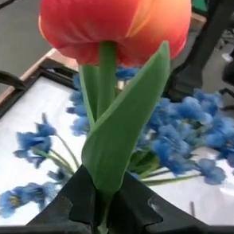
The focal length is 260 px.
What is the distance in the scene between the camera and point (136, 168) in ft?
0.82

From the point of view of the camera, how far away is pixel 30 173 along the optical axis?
478mm

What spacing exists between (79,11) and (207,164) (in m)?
0.22

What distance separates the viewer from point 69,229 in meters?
0.03

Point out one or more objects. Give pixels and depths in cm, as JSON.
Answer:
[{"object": "leaf", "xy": [109, 159], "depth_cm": 8.0}]

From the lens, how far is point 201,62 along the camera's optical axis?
0.64 metres

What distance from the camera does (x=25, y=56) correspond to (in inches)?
91.51

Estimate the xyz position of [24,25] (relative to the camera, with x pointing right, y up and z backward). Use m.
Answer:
(-1.015, 0.999, -2.741)

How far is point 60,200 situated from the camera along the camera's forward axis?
0.07 meters

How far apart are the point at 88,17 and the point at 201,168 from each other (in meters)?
0.22

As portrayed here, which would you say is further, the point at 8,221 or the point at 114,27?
the point at 8,221

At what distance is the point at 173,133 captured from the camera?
244 mm

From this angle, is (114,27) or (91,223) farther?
(114,27)

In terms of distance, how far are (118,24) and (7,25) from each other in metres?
2.94

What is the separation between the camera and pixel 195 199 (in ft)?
1.96

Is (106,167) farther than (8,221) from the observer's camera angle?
No

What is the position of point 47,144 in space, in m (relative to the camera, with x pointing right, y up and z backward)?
(-0.067, -0.026, -0.239)
